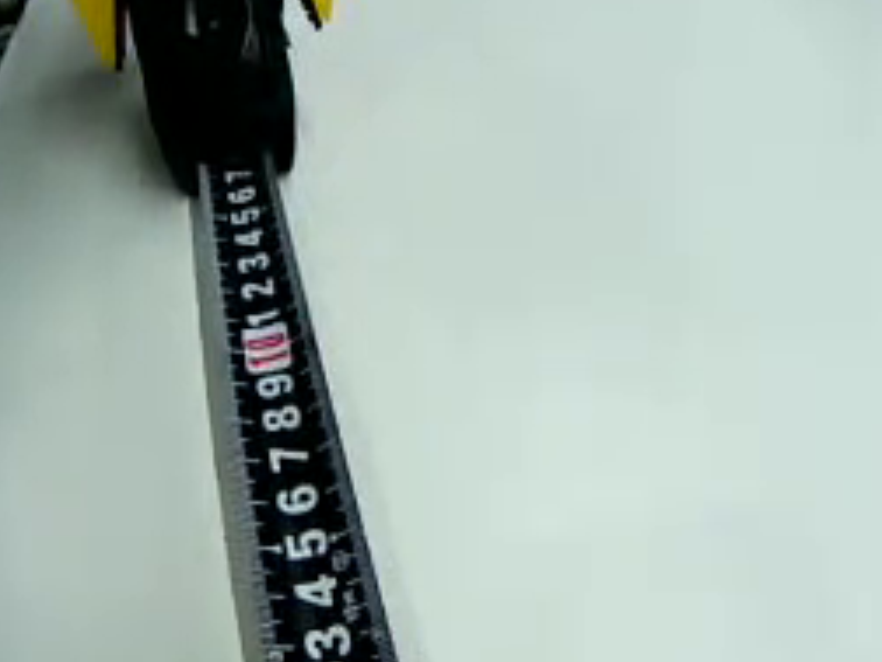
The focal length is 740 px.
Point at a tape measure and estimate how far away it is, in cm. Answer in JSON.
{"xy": [316, 628], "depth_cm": 12.9}
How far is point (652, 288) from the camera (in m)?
0.19
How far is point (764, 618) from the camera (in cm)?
13.4
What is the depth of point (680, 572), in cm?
14.3
